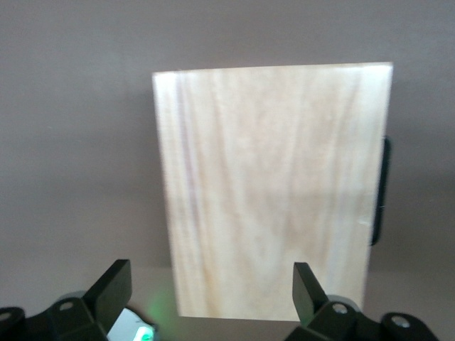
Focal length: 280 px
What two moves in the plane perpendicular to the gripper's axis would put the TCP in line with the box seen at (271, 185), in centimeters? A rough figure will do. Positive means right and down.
(6, -3)
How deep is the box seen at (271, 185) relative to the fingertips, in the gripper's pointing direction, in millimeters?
174
